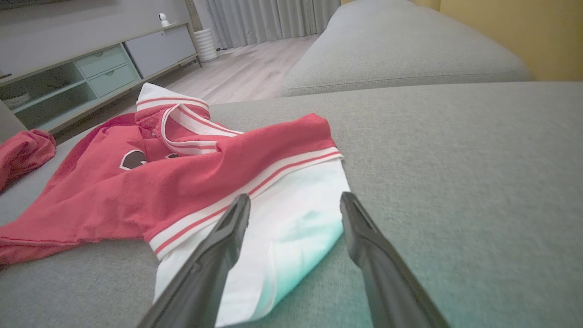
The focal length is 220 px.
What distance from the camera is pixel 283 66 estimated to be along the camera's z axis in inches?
80.37

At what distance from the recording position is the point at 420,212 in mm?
148

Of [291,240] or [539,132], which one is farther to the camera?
[539,132]

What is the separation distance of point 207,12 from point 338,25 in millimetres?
3305

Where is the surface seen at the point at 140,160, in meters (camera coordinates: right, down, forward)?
(-0.155, -0.022, 0.227)

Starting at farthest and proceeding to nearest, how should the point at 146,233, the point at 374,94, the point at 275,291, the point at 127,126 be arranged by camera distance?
1. the point at 374,94
2. the point at 127,126
3. the point at 146,233
4. the point at 275,291

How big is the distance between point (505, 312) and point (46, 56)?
107.25 inches

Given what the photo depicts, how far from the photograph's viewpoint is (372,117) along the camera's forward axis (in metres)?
0.25

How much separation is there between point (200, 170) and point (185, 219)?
0.04 m

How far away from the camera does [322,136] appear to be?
0.684 feet

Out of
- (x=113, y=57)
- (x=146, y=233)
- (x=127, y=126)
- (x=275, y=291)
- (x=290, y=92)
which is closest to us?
(x=275, y=291)

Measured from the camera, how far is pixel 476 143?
0.617ft

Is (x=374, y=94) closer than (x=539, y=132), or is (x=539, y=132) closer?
(x=539, y=132)

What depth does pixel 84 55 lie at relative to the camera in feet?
5.17

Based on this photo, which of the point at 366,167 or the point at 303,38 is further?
the point at 303,38

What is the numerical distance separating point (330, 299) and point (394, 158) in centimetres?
12.7

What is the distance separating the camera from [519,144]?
0.18 meters

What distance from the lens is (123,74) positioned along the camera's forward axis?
6.149 feet

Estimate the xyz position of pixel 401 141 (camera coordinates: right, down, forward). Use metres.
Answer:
(0.101, -0.037, 0.206)

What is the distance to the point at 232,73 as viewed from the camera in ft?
7.26

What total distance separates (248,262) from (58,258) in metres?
0.19

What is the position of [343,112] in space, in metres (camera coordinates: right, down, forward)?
(0.064, -0.086, 0.276)

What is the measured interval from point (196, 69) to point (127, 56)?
89.2 cm
